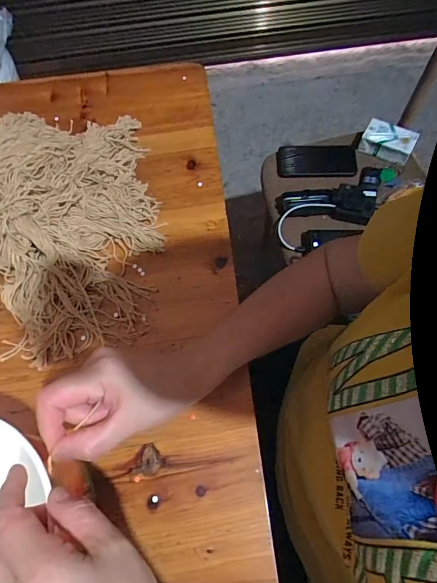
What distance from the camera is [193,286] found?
44.6cm

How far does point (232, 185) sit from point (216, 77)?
19.49 inches

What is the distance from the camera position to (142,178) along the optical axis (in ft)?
1.630

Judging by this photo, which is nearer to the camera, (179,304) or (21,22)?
(179,304)

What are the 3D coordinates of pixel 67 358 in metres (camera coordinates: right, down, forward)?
(-0.164, 0.073, 0.414)

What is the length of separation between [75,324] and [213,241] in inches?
7.30

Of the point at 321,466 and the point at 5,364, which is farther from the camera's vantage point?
the point at 5,364

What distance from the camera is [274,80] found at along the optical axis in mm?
1524

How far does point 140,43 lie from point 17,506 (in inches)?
66.98

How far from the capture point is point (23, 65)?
1.491 m

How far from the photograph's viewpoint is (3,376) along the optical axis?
411mm

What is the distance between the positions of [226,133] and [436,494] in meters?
1.375

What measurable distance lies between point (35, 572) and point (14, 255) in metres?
0.313

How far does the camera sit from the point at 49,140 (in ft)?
1.611

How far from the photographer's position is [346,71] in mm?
1524

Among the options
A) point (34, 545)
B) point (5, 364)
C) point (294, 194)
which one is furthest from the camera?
point (294, 194)

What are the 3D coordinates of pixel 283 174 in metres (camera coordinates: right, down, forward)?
(0.144, -0.260, 0.851)

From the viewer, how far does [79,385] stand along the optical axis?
265 millimetres

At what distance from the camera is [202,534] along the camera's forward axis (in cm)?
35.5

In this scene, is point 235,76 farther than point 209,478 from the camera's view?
Yes

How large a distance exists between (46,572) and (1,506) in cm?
4.8

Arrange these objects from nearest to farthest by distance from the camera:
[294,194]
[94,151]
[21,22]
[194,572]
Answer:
[194,572], [94,151], [294,194], [21,22]

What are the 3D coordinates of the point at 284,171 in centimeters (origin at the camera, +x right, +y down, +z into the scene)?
(14.8, -26.6, 85.2)
